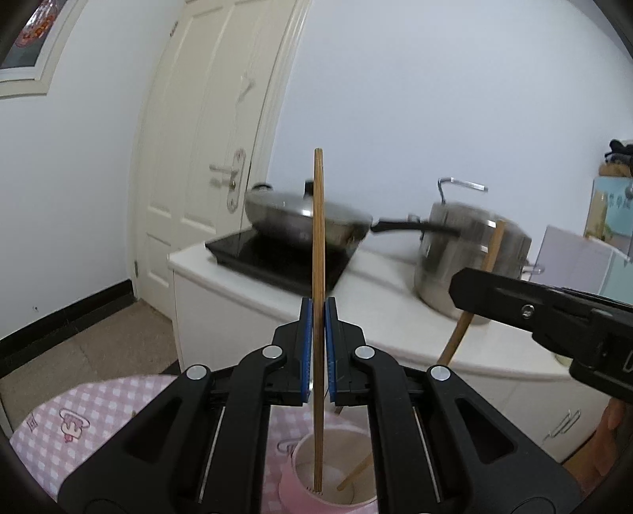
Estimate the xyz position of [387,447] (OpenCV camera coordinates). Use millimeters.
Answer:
(16, 47, 40)

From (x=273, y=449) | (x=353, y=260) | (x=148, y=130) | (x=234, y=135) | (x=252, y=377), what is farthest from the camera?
(x=148, y=130)

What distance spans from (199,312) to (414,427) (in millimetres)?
489

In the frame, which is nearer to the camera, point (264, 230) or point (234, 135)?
point (264, 230)

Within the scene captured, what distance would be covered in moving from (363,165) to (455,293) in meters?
0.730

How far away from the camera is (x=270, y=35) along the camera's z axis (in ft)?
2.373

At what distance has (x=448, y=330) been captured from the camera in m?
0.415

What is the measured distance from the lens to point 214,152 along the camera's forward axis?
0.908m

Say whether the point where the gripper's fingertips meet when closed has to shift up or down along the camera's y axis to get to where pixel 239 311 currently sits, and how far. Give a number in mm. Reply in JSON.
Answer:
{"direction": "down", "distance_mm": 85}

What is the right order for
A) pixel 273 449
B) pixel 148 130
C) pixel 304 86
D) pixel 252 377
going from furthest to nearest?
pixel 148 130 → pixel 304 86 → pixel 273 449 → pixel 252 377

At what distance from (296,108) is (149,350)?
1333mm

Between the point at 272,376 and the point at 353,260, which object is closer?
the point at 272,376

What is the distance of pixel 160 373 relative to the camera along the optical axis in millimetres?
866

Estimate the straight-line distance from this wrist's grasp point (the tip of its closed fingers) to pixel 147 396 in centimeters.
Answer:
28.3

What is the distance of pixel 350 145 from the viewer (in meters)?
0.760

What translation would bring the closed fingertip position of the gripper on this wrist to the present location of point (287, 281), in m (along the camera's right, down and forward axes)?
(-0.055, 0.031, 0.297)

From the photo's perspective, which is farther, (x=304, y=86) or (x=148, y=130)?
(x=148, y=130)

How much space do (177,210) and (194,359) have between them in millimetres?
801

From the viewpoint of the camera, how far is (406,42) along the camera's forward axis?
1.999 ft

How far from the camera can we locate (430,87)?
63.6cm

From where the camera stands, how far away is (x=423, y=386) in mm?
65

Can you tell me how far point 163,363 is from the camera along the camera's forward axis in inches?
36.63

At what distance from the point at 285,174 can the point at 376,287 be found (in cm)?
52.4

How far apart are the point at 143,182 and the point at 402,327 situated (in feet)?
4.635

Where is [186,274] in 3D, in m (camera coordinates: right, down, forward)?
(-0.263, 0.060, 0.434)

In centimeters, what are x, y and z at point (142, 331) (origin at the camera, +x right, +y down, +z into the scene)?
(-100.8, 50.4, 106.8)

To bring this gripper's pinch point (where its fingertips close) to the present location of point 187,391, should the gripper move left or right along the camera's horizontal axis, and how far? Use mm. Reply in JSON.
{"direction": "left", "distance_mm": 38}
